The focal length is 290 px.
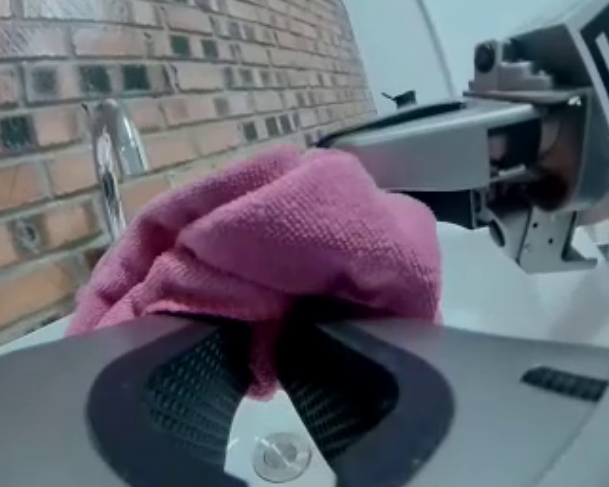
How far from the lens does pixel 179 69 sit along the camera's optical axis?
1.312 ft

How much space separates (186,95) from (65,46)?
219 mm

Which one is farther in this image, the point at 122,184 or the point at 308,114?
the point at 308,114

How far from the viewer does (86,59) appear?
0.264 meters

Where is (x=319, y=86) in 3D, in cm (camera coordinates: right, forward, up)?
(6.4, 85.5, 51.7)

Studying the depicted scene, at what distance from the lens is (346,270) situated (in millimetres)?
89

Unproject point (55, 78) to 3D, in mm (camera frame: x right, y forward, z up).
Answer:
(-318, 237, 191)

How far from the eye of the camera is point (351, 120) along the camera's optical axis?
107.0cm

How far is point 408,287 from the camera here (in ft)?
0.294

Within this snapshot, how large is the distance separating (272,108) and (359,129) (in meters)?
0.575

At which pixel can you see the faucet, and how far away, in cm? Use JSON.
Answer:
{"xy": [109, 163], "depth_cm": 25.3}

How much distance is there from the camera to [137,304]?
0.098 metres

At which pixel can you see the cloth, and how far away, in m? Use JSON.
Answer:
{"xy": [274, 243], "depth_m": 0.085}

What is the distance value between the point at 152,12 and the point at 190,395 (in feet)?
1.803

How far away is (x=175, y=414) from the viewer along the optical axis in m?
0.075

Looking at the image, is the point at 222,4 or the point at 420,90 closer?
the point at 222,4

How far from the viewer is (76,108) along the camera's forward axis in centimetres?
27.0

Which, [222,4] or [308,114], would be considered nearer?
[222,4]

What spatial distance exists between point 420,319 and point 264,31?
2.555 feet
